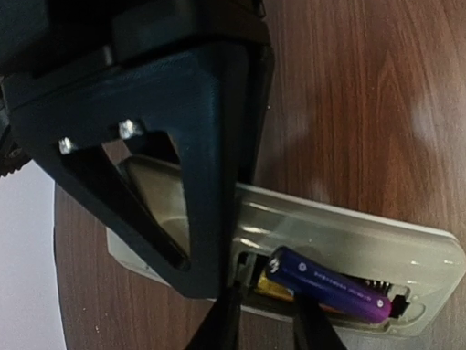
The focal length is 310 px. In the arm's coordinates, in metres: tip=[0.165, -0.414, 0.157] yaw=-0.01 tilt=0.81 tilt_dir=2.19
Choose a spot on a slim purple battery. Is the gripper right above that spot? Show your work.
Slim purple battery: pixel (288, 269)
Going straight down, the gripper lands at: (270, 299)
Error right in the image ≈ 0.011 m
Error up in the image ≈ 0.014 m
Image right, in the arm's axes = (cos(yaw), sin(yaw)) = (cos(-0.01), sin(-0.01)) = (1.000, -0.010)
Image up, in the arm's axes = (-sin(yaw), cos(yaw)) = (0.010, 1.000)
Move = error right × image right + error up × image up = 0.011 × (1.000, -0.010) + 0.014 × (0.010, 1.000) = (0.011, 0.014) m
Target = tip + move = (0.165, -0.414) + (0.011, 0.014) = (0.176, -0.400) m
Length of the move = √(0.011² + 0.014²) = 0.018 m
Lined up (within 0.02 m)? 0.018 < 0.02, so yes
